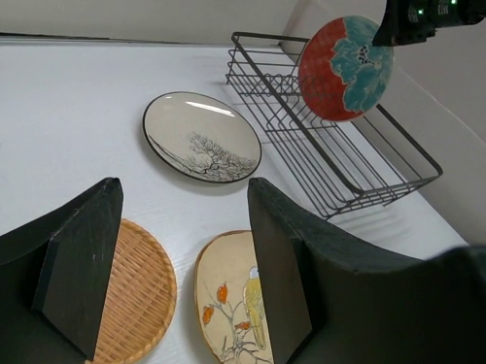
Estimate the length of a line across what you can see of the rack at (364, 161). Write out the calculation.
Physical span ≈ 44.2 cm
Edge pixels: (232, 38), (391, 202)
Apparent span = sqrt((391 - 232)^2 + (202 - 38)^2) = 228 px
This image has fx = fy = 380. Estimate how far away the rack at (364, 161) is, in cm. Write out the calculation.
Depth = focal length * physical span / apparent span = 380 * 44.2 / 228 = 73.7 cm
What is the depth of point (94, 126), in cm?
59.8
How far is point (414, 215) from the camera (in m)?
0.73
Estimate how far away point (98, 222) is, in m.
0.12
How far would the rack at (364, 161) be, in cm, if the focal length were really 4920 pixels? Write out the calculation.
Depth = focal length * physical span / apparent span = 4920 * 44.2 / 228 = 953.8 cm
